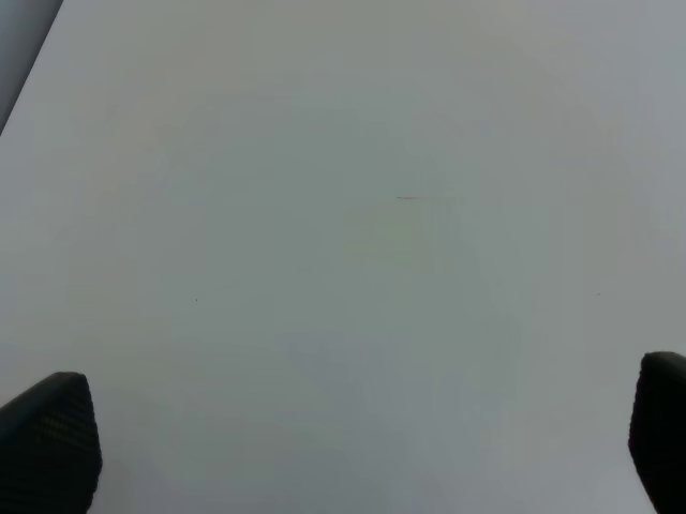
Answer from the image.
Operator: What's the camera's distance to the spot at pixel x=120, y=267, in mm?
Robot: 418 mm
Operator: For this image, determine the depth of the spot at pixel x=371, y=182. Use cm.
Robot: 46.5 cm
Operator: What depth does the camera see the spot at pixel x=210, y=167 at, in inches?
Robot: 18.4 in
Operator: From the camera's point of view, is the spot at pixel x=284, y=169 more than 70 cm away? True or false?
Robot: False
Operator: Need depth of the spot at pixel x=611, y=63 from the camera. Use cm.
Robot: 54.4 cm
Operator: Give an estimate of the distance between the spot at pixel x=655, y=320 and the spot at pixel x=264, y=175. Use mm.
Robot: 275 mm
